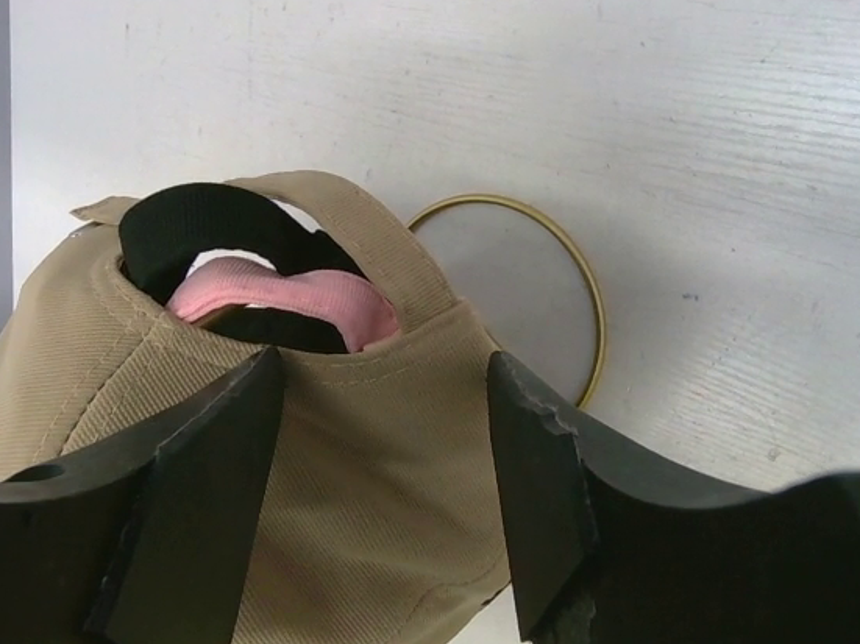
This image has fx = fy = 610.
Query: As the camera sees it, on which side, left or right, is the pink strap at (337, 297) free to be touched without a sideways swipe also catching the black strap at (181, 222)?
Result: right
Query: If the picture were reflected across its vertical centre line, is the black strap at (181, 222) then to the right or left of the pink strap at (337, 297)?
Result: right
